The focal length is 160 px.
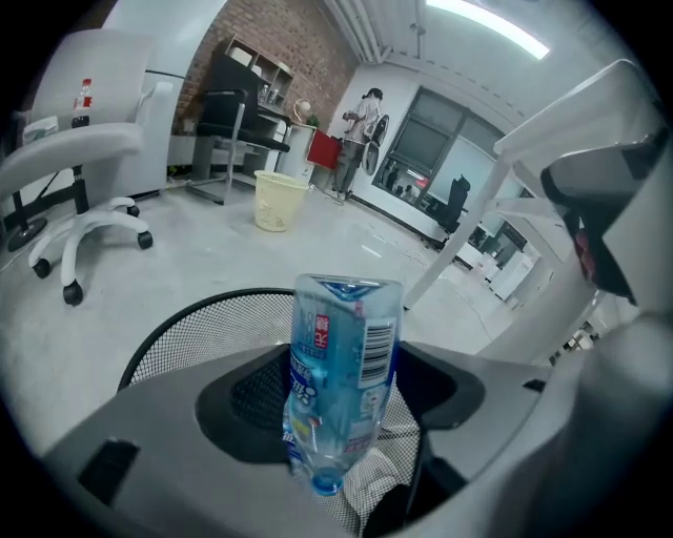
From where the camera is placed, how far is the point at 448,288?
115.6 cm

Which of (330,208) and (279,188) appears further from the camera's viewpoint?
(330,208)

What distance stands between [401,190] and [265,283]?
2949mm

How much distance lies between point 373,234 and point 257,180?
106.0cm

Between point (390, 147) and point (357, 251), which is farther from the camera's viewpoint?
point (390, 147)

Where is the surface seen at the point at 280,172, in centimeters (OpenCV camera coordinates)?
(-70.9, -116.9, 169.8)

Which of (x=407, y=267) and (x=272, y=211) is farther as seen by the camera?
(x=407, y=267)

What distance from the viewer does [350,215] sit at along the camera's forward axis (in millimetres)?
1660

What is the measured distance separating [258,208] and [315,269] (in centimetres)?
41.3

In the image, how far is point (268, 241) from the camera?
68.3 cm

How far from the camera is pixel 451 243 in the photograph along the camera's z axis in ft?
1.742

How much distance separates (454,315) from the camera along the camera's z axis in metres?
0.841

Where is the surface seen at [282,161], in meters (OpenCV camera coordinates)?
(-0.669, -1.281, 1.623)

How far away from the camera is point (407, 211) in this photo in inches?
100.39

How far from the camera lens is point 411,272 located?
107.7 cm

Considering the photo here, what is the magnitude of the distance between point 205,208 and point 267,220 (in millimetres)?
382

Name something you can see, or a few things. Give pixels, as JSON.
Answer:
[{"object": "person", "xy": [363, 117]}]

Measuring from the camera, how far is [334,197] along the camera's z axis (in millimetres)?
2182
